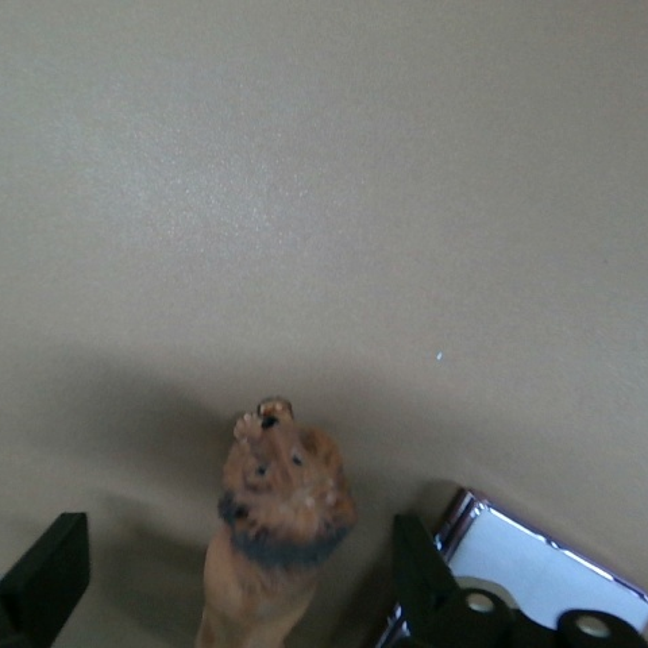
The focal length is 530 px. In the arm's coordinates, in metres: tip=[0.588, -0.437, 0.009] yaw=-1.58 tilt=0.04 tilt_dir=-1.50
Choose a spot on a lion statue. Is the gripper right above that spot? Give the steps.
Lion statue: pixel (280, 519)
Where the gripper would land: (242, 527)
Offset right in the image ≈ 0.011 m
Offset up in the image ≈ 0.023 m
Image right, in the arm's axes = (cos(yaw), sin(yaw)) = (cos(-1.58), sin(-1.58)) = (-0.009, -1.000)
Image up, in the arm's axes = (-sin(yaw), cos(yaw)) = (1.000, -0.009)
Move = offset right × image right + offset up × image up = 0.011 × (-0.009, -1.000) + 0.023 × (1.000, -0.009) = (0.023, -0.011) m
Goal = tip + move = (0.588, -0.437) + (0.023, -0.011) = (0.611, -0.448) m
Length of the move = √(0.023² + (-0.011)²) = 0.025 m
Lined up (within 0.02 m)? 0.025 ≥ 0.02, so no
